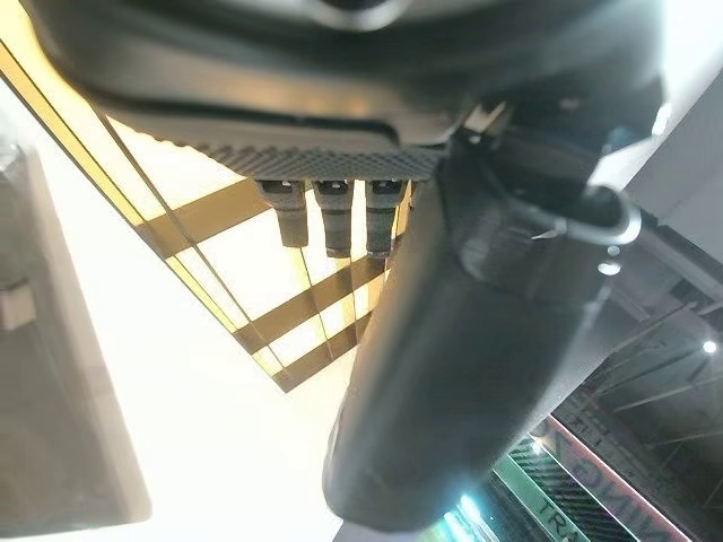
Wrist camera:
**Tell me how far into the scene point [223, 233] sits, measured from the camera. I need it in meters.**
0.850

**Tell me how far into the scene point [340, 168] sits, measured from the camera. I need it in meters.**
0.076

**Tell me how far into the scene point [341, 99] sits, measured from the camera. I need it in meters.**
0.051

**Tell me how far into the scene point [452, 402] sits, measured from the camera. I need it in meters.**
0.067

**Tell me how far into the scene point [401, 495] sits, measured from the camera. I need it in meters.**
0.082

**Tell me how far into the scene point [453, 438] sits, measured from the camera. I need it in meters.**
0.072

